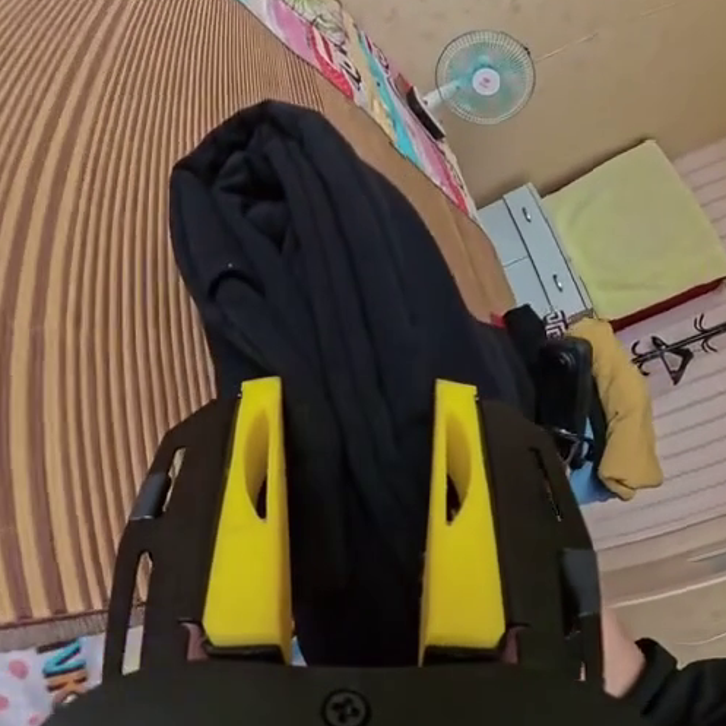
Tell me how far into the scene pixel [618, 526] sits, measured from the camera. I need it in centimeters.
It's 233.1 cm away.
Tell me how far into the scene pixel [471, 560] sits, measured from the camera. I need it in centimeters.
It's 7.0 cm away.
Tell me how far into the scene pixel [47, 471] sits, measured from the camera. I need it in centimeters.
It's 16.3 cm away.
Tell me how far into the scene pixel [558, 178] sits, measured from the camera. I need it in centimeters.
It's 233.3 cm away.
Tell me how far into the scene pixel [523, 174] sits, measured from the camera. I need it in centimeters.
It's 225.9 cm away.
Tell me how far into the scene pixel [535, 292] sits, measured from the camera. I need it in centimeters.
It's 228.4 cm away.
